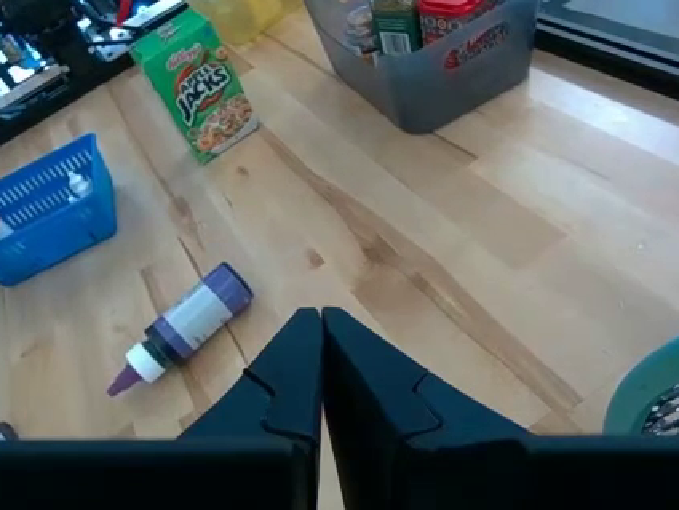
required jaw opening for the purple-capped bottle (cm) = 3.4
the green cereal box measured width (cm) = 6.8
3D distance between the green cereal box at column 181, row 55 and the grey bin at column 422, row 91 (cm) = 20.9
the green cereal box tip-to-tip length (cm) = 12.6
